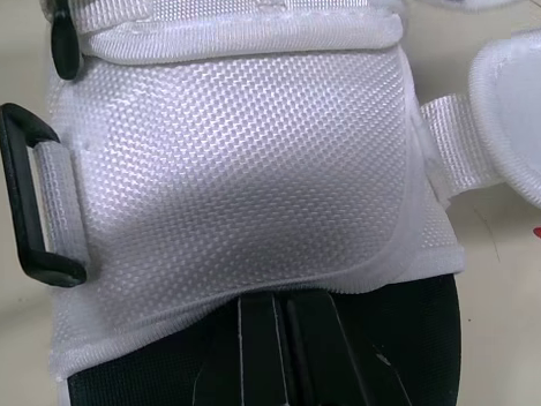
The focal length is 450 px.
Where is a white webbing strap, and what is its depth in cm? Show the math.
Position in the image: (466, 168)
Endpoints: (433, 102), (470, 189)
Apparent size = √((470 − 433)² + (189 − 102)²) = 95 px
Physical size ≈ 2.1 cm
Distance from the camera = focal length × physical size / apparent size = 450 × 2.1 / 95 = 9.9 cm
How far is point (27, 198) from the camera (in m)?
0.075
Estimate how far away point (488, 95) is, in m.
0.092
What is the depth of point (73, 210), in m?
0.086
